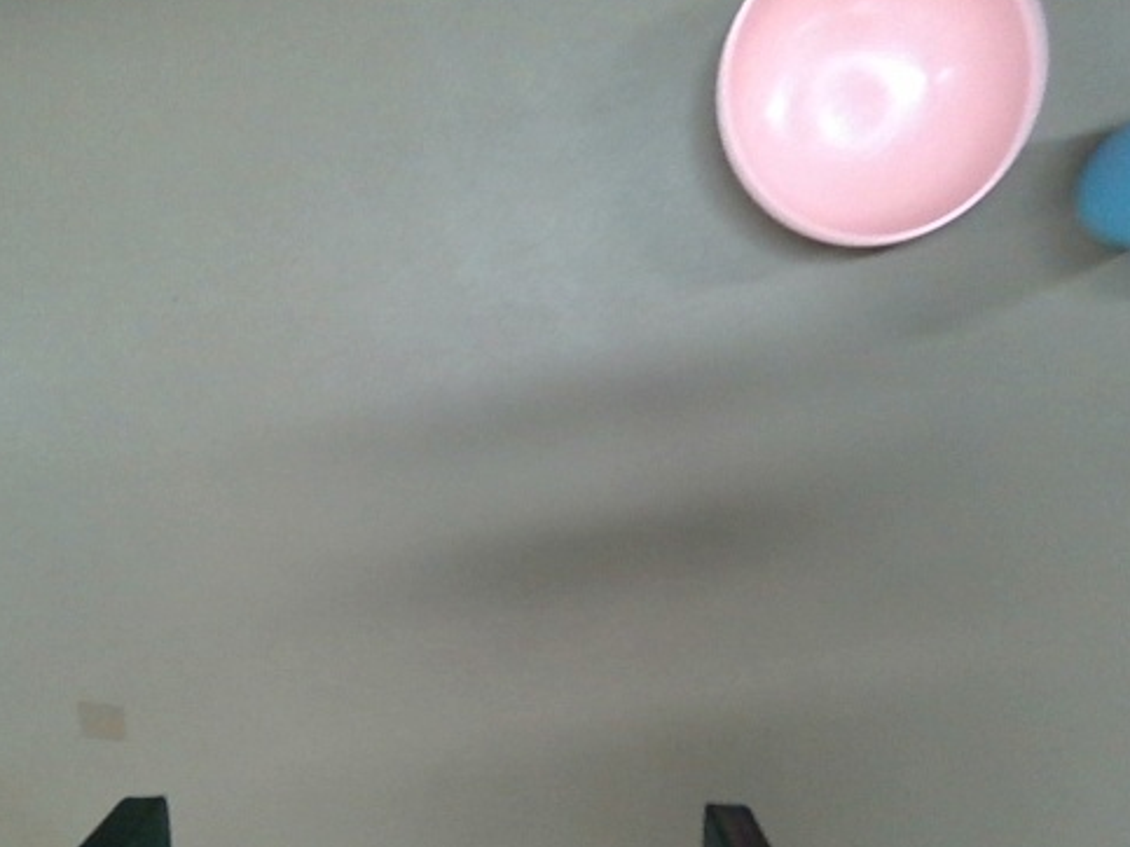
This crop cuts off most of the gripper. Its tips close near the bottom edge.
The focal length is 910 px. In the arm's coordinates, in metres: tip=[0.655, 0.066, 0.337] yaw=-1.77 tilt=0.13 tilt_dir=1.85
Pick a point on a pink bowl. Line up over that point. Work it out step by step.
Pink bowl: at (885, 57)
Going straight down, the gripper lands at: (548, 492)
Gap right in the picture ≈ 0.162 m
Gap up in the picture ≈ 0.212 m
Picture right, in the arm's axes = (cos(yaw), sin(yaw)) = (cos(-1.77), sin(-1.77)) = (-0.198, -0.980)
Picture up, in the arm's axes = (-sin(yaw), cos(yaw)) = (0.980, -0.198)
Move = gap right × picture right + gap up × picture up = 0.162 × (-0.198, -0.980) + 0.212 × (0.980, -0.198) = (0.176, -0.201) m
New position = tip + move = (0.655, 0.066) + (0.176, -0.201) = (0.831, -0.135) m
Length of the move = √(0.176² + (-0.201)²) = 0.267 m
Lined up already (within 0.02 m)? 0.267 ≥ 0.02, so no
